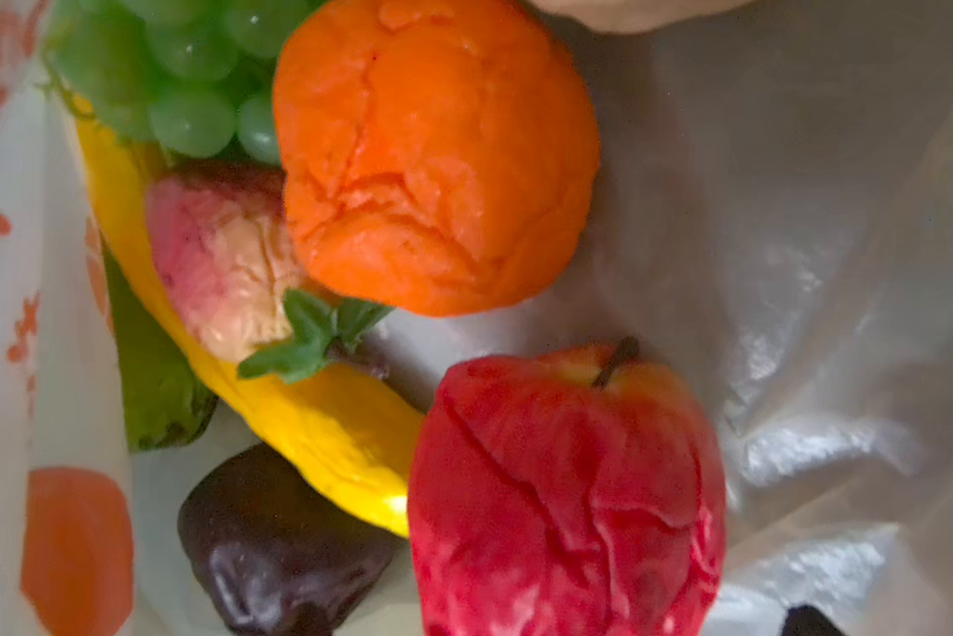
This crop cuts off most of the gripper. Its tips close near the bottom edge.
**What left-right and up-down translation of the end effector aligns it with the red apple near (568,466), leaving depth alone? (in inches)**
right 0.1 and up 0.7

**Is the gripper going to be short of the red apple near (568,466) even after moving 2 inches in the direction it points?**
No.

